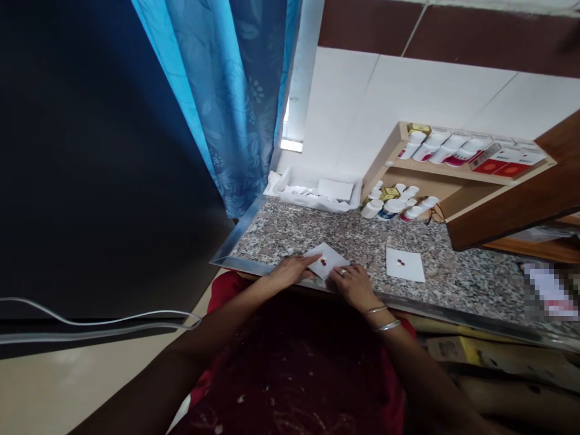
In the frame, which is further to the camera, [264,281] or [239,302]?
[264,281]

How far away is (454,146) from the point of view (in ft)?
1.316

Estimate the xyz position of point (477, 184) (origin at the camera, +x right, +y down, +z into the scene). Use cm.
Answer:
(55.3, -12.9, 55.0)

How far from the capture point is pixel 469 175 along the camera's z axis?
1.468 feet

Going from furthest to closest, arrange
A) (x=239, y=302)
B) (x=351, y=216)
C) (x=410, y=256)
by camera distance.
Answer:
1. (x=351, y=216)
2. (x=410, y=256)
3. (x=239, y=302)

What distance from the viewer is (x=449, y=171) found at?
451 millimetres

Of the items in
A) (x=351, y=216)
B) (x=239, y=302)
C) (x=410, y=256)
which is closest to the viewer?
(x=239, y=302)

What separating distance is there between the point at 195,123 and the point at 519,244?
3.139ft

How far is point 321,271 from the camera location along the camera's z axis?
0.468 meters

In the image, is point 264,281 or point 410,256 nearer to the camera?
point 264,281

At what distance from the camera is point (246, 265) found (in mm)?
479

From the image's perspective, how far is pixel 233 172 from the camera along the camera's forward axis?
64.2cm

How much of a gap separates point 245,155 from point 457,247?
0.739m

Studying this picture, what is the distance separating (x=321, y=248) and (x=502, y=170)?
0.471m

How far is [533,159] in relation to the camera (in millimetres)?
374

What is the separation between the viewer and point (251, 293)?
0.370 metres

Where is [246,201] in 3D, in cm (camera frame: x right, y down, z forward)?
(-18.0, -8.9, 78.9)

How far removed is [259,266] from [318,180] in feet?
1.377

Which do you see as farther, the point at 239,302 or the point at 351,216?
the point at 351,216

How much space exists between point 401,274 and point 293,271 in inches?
11.35

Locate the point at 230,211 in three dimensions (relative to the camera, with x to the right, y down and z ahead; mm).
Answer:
(-257, -35, 838)

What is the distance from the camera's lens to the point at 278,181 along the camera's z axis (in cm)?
61.2

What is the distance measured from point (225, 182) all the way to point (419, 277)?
0.688m
